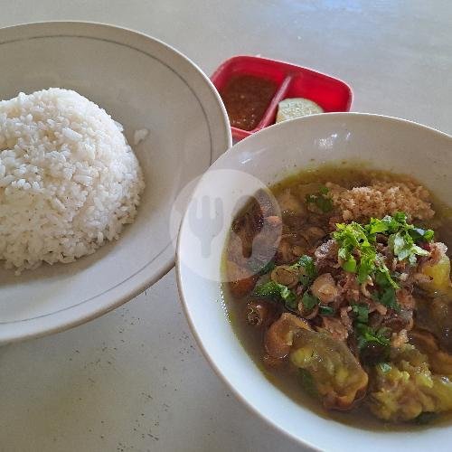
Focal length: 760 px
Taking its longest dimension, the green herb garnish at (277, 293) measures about 2 centimetres.
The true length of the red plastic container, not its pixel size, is 11 centimetres.
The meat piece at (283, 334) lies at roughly 41 centimetres from the camera.
